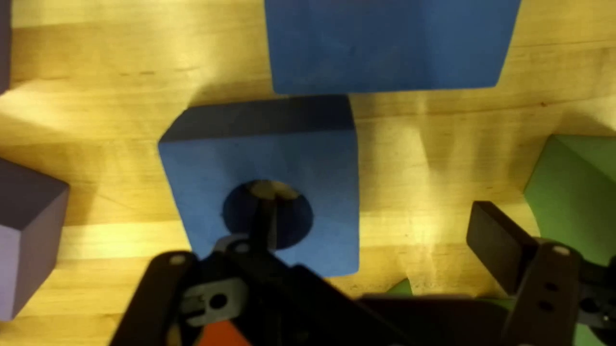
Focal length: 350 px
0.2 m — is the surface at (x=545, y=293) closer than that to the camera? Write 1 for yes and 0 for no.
1
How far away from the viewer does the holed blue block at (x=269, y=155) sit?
0.135 m
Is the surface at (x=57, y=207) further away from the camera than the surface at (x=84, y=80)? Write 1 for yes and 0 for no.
1
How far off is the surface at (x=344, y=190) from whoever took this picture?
0.145 m
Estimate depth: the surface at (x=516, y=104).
0.157 m
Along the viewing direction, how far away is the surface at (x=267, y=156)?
0.136 m
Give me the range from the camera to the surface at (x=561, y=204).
0.153 m
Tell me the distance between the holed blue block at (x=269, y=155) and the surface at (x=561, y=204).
0.128 m
